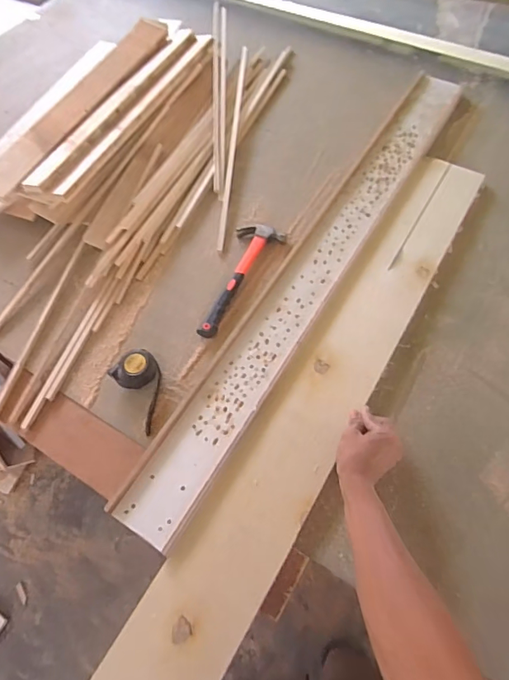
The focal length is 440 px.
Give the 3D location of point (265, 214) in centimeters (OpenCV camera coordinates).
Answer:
(2.2, -25.5, 89.1)

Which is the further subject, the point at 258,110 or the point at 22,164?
the point at 258,110

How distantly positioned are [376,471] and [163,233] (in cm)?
58.4

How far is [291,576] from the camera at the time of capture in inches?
23.24

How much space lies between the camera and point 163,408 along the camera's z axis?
0.707m

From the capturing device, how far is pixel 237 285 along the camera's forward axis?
2.631ft

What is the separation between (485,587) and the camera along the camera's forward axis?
57.5 centimetres

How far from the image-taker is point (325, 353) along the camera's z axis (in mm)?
721

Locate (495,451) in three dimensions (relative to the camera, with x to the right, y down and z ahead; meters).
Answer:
(0.360, 0.167, 0.654)

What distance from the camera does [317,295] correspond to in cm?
77.5

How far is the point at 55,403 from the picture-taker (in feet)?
2.348

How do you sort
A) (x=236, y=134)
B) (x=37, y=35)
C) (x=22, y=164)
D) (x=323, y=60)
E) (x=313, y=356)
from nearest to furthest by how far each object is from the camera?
(x=313, y=356) → (x=22, y=164) → (x=236, y=134) → (x=323, y=60) → (x=37, y=35)

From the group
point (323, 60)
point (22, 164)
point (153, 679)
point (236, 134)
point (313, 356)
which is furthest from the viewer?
point (323, 60)

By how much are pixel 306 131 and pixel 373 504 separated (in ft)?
2.655

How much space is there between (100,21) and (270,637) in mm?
1826

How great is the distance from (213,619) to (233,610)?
1.08 inches

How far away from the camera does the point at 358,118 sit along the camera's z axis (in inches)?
38.62

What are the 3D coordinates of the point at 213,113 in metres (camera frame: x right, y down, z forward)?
(-0.092, -0.516, 0.998)

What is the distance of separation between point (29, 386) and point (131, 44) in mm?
851

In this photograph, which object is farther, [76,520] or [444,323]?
[76,520]

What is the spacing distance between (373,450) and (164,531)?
30.9 centimetres

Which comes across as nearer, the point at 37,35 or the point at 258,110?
the point at 258,110

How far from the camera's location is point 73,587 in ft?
4.187
